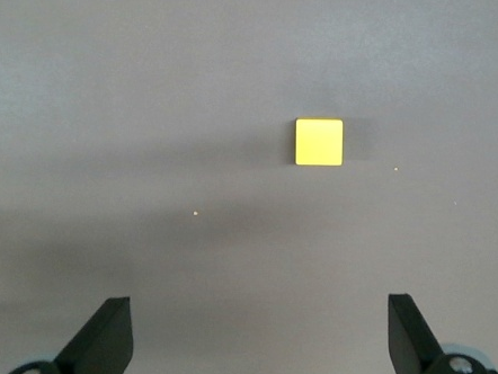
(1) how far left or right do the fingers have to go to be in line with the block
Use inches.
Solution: Right by 2 inches.
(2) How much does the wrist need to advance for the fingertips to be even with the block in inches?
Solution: 12 inches.
